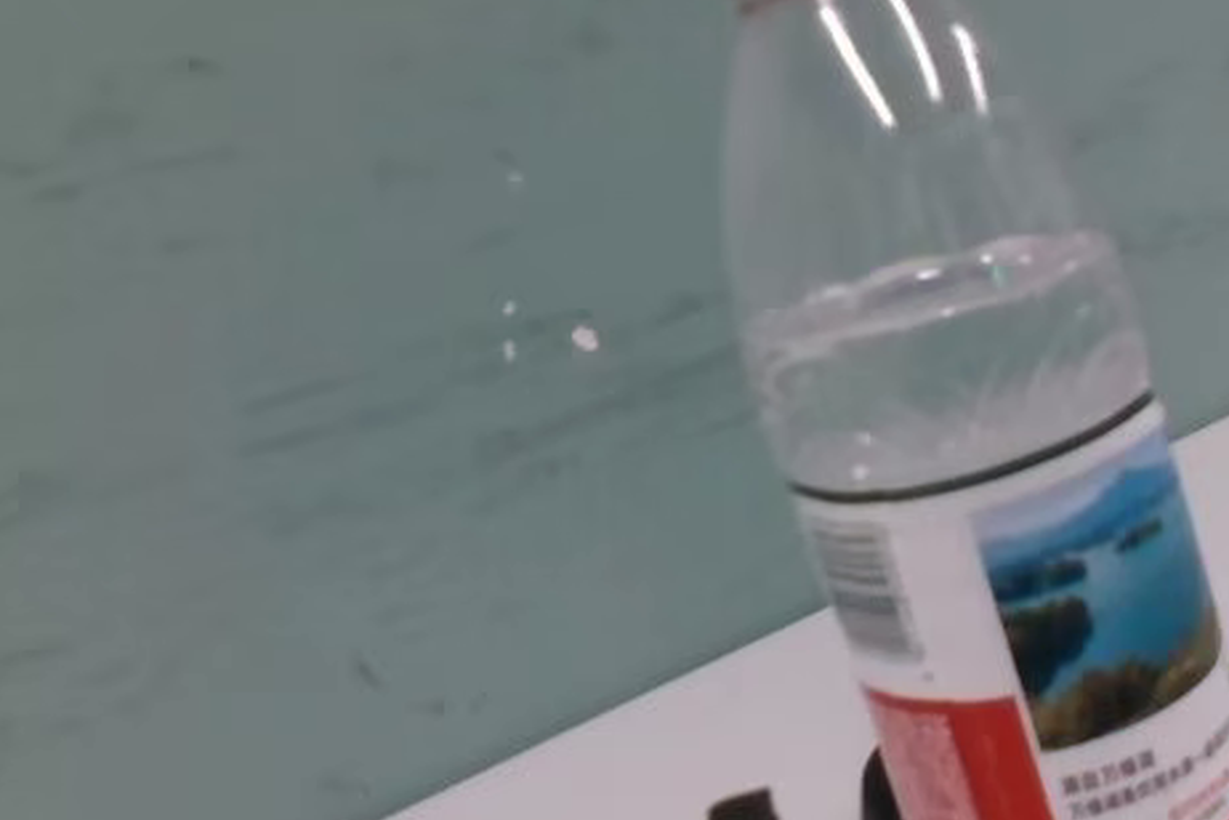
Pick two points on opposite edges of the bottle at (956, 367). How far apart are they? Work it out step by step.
Actual span ≈ 6.1 cm
Edges: (767, 428), (1132, 311)
Apparent span = √((1132 - 767)² + (428 - 311)²) = 383 px
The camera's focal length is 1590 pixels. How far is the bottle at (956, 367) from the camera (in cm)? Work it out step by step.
Distance = focal length × actual span / apparent span = 1590 × 6.1 / 383 = 25.3 cm
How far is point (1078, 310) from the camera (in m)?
0.243
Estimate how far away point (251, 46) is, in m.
0.486
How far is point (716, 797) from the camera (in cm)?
46.5
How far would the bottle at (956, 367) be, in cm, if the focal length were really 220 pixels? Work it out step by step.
Distance = focal length × actual span / apparent span = 220 × 6.1 / 383 = 3.5 cm
